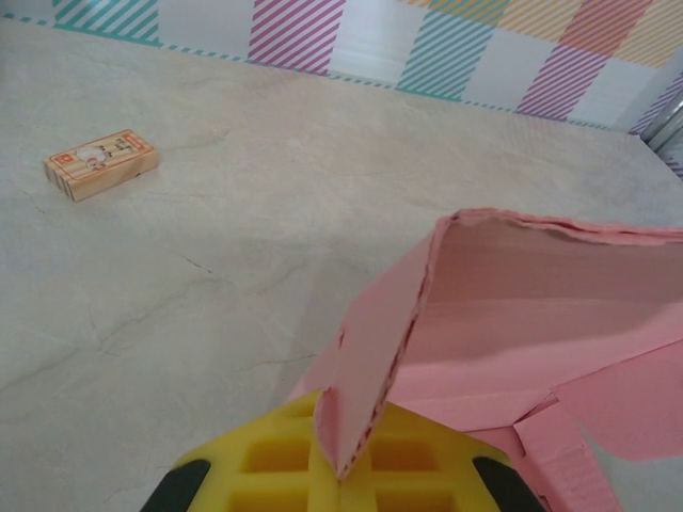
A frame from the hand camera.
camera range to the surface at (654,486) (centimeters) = 23.8
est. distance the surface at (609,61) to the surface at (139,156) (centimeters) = 55.8
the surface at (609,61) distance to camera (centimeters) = 51.6
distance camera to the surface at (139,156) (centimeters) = 27.1
